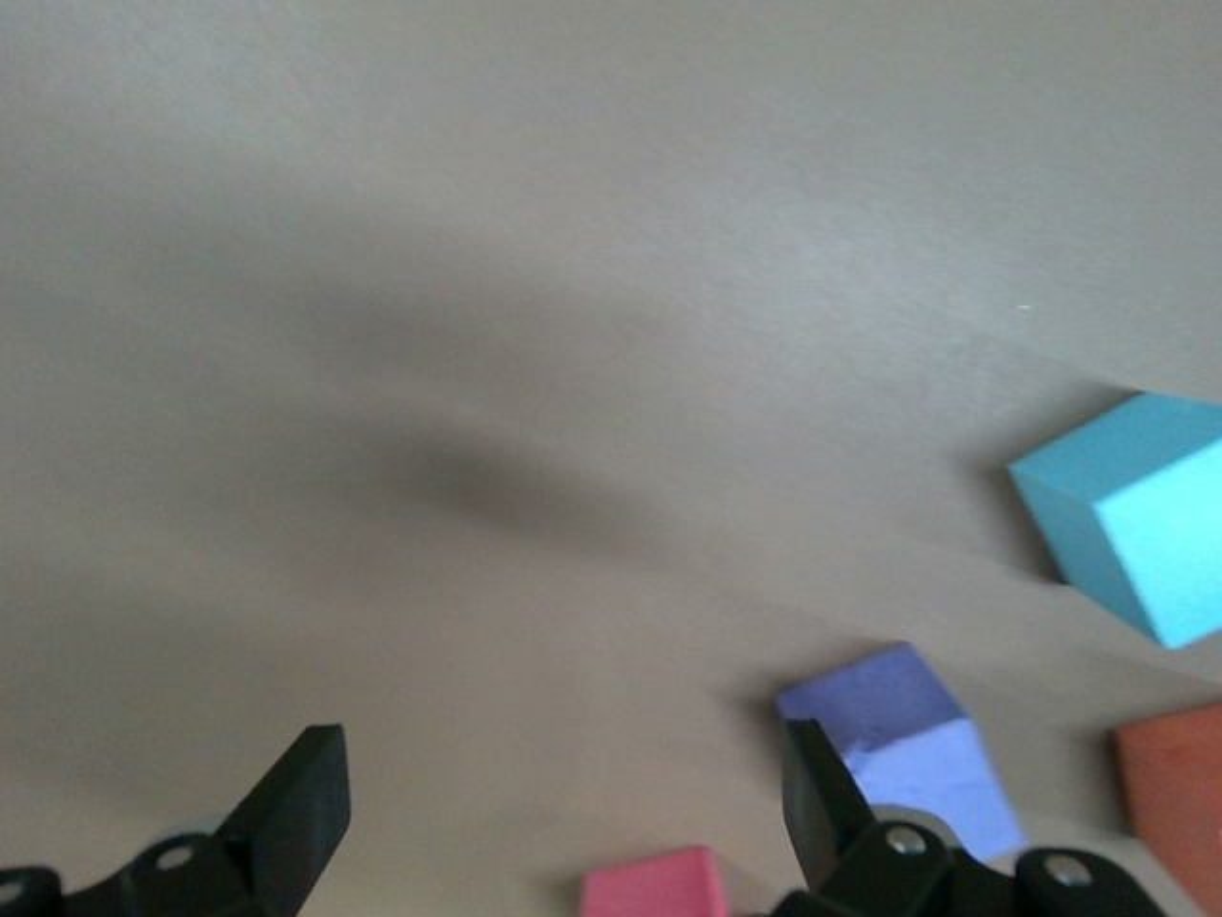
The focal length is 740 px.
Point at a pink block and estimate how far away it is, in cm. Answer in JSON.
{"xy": [673, 883], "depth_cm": 32.3}
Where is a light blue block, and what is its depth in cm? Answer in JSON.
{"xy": [1121, 495], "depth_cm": 23.7}
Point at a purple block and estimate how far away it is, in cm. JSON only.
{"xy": [909, 746], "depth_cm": 25.9}
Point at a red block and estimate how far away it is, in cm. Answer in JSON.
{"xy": [1169, 753], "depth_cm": 29.4}
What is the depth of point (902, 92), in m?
0.263
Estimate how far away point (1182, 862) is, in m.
0.291
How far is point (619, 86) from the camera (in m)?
0.266
